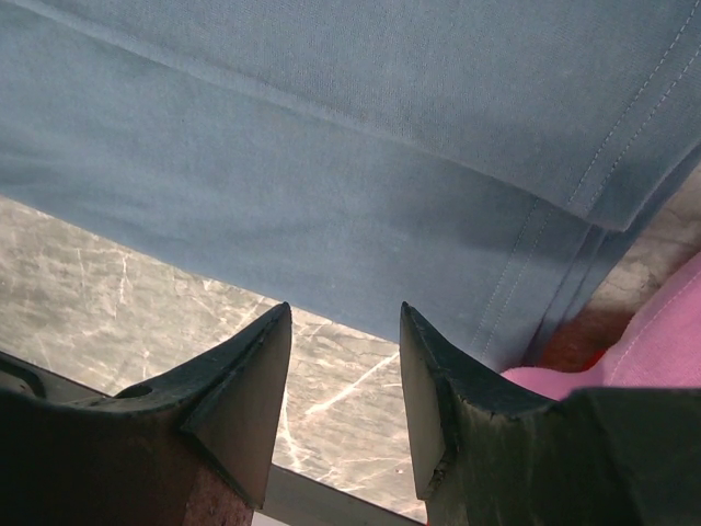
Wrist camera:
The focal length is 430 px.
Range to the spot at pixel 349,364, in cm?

25.5 centimeters

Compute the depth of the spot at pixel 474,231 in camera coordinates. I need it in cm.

17.1 centimeters

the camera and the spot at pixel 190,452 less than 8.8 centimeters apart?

yes

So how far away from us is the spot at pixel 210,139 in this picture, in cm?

18.0 centimeters

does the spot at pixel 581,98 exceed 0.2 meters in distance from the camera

no

